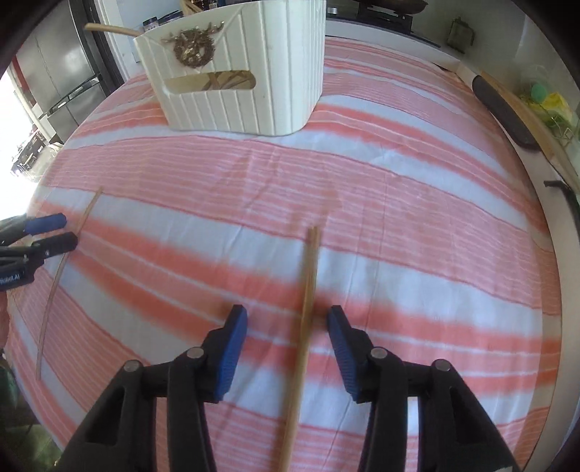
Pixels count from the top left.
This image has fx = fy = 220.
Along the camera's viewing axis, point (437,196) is 15.1 cm out.
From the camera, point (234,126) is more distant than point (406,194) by 2.6 cm.
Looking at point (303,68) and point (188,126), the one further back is point (188,126).
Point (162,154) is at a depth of 18.2 cm.
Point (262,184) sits 15.9 cm from the camera.
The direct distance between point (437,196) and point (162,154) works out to 25.5 cm.
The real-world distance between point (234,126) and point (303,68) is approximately 8.2 cm.
